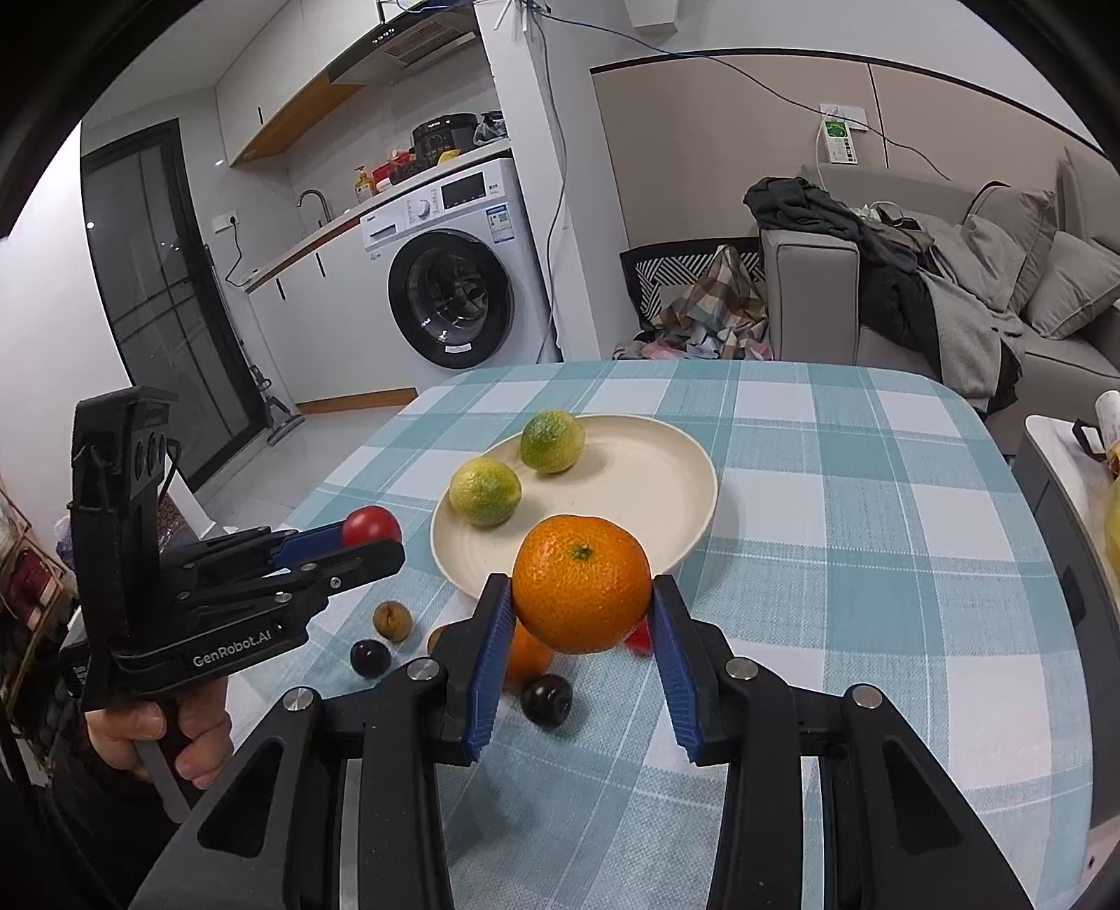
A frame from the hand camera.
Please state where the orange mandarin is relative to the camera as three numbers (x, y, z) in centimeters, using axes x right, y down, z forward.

(0.0, 2.4, 10.1)

